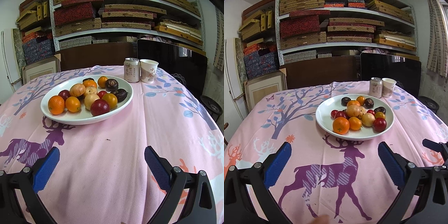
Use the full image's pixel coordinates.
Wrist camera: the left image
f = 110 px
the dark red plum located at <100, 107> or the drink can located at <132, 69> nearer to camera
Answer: The dark red plum
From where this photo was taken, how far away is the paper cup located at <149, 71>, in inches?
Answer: Approx. 14.1 in
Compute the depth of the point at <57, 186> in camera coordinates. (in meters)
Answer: Approx. 0.116 m
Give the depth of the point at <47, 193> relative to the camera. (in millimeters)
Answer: Approx. 103 mm
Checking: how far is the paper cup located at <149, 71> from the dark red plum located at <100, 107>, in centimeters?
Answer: Approx. 26.3 cm
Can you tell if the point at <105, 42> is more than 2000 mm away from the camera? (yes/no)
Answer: No
